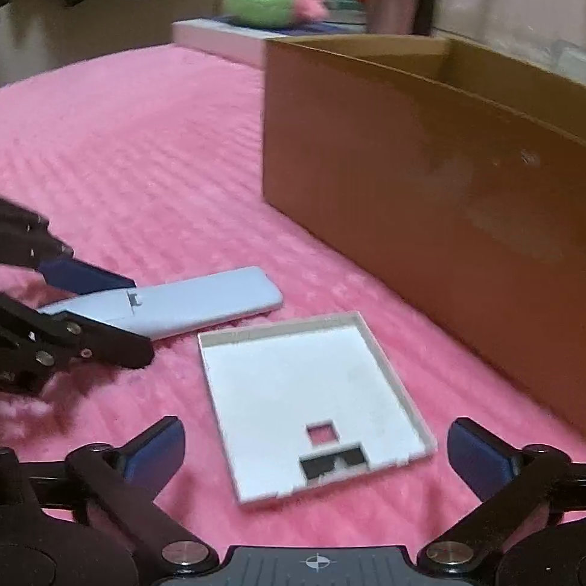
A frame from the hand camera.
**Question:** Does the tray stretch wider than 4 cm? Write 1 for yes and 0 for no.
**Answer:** 1

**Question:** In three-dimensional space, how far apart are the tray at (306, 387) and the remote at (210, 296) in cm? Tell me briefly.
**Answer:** Estimated: 7.3 cm.

